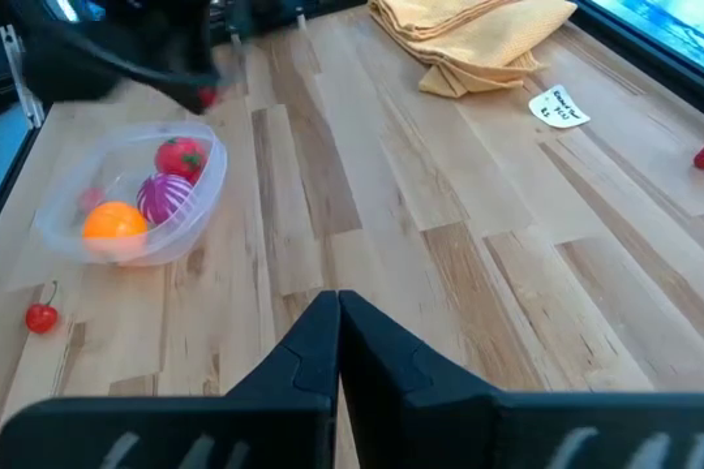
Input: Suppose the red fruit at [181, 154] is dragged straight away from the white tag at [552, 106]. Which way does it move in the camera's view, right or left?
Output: Left.
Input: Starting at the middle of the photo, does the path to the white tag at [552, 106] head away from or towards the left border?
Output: Away from.
